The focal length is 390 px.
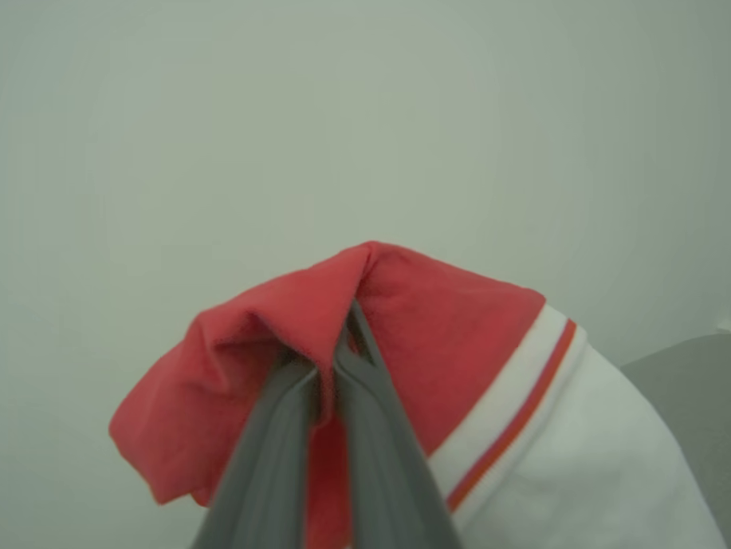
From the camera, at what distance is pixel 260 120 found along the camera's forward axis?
16.16 inches

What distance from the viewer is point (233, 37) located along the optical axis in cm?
38.3

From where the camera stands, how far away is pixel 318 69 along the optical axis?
0.426m

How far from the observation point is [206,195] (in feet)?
1.319

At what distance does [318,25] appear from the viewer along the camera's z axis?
41.7 cm

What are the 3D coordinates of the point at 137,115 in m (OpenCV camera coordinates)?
(-0.225, -0.158, 0.361)

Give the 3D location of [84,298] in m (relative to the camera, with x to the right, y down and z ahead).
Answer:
(-0.293, 0.025, 0.373)

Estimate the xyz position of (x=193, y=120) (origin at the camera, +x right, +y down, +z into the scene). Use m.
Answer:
(-0.176, -0.158, 0.383)

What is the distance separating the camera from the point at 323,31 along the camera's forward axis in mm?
420

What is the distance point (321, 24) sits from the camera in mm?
418

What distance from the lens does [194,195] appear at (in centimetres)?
39.7

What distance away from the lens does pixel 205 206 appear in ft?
1.323
